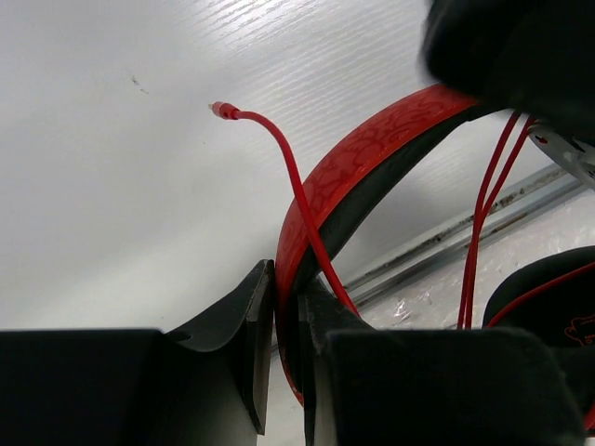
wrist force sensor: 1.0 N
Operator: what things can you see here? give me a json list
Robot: ["headphones", "red cables", "plug", "gripper fingers", "white surface"]
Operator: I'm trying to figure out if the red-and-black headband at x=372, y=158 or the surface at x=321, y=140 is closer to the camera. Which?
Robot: The red-and-black headband at x=372, y=158 is closer to the camera.
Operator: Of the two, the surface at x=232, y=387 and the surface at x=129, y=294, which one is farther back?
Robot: The surface at x=129, y=294, by depth.
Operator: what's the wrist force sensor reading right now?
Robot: the wrist force sensor reads 1.0 N.
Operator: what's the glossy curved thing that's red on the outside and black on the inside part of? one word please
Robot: headphones
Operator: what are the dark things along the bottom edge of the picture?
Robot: black gripper fingers
